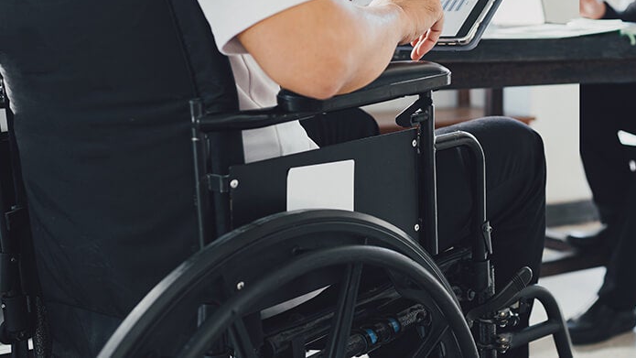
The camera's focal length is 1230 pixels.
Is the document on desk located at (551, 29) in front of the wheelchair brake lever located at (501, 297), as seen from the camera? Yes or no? no
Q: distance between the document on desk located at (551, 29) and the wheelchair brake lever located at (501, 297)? approximately 0.71 m
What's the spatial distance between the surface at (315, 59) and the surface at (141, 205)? approximately 0.25 m
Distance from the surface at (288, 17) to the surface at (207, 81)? approximately 0.11 m
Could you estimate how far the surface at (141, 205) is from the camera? approximately 1.32 m
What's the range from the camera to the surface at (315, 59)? approximately 1.26 m
